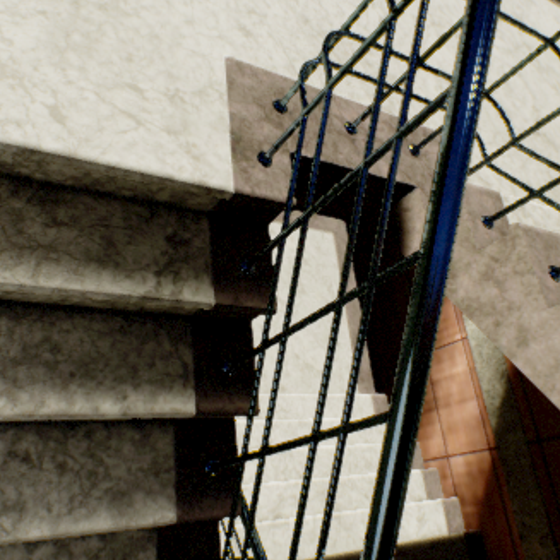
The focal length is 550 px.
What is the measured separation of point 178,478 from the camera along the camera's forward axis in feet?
5.78

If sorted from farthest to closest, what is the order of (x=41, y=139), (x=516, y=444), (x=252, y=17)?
1. (x=516, y=444)
2. (x=252, y=17)
3. (x=41, y=139)

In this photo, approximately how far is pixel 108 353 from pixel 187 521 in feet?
1.93

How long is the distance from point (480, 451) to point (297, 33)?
163 inches

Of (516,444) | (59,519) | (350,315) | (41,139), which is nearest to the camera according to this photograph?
(41,139)

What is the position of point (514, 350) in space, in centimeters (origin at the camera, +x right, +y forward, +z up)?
(73, 170, -21)

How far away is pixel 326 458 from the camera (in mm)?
4944

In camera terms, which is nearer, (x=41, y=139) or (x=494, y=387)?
(x=41, y=139)

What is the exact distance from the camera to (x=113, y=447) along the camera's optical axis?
1694 mm

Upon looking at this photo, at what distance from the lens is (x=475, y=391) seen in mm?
5052

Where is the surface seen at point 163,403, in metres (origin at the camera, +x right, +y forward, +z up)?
(-0.34, 1.64, -0.36)

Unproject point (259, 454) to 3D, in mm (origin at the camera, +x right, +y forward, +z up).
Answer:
(-56, 1553, -485)

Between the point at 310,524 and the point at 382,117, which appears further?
the point at 310,524

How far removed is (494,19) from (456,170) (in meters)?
0.29

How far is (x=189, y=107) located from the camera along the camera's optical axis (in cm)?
167

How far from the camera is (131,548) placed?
1776 mm

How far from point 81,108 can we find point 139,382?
792 mm

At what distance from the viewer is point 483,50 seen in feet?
3.34

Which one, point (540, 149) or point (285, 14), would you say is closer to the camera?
point (285, 14)

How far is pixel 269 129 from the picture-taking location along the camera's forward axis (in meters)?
1.82

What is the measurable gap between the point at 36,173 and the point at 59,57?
0.33 meters

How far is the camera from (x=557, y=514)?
4286mm

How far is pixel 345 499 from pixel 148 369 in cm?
354
